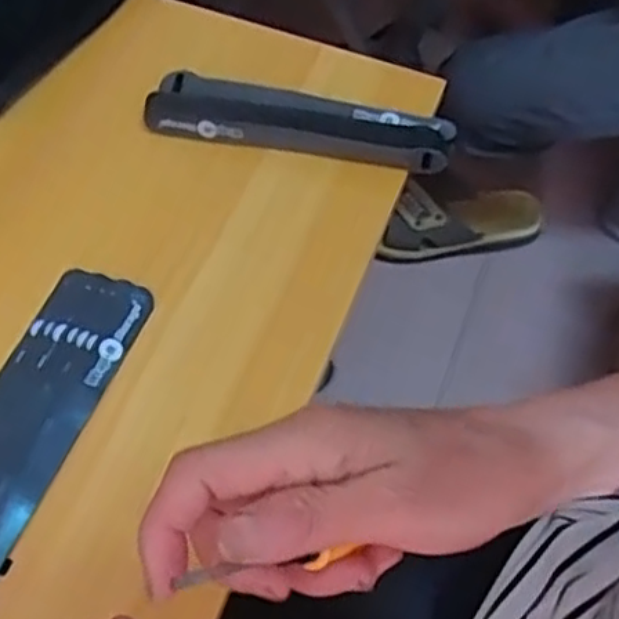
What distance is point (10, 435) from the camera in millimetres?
442

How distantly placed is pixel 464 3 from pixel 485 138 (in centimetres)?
52.3

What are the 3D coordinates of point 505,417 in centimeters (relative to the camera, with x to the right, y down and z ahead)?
(6.4, 3.5, 26.7)

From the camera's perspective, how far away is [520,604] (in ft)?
1.436

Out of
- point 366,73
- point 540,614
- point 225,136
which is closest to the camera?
point 540,614

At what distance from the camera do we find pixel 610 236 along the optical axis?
1.123 m

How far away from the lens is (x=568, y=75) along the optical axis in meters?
0.814

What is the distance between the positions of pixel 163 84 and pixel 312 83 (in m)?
0.121

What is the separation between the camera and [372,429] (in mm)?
249

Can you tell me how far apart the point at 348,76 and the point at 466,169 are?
539mm

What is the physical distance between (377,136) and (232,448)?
332 millimetres

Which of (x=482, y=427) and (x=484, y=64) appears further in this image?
(x=484, y=64)

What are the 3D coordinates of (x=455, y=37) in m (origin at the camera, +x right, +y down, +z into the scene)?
(0.234, -0.437, 1.303)

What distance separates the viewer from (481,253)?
1.089 meters

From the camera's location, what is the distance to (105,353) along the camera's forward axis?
462 mm

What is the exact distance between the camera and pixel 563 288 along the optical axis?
108.0cm

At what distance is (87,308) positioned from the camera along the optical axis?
1.554 feet

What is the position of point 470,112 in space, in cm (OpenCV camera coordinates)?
(16.8, -20.6, 84.7)

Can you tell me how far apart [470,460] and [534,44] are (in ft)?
2.179

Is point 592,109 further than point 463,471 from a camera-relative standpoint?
Yes

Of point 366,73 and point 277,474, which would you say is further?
point 366,73

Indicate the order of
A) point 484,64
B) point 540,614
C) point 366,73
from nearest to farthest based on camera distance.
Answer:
point 540,614, point 366,73, point 484,64

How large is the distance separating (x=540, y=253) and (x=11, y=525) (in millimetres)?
848
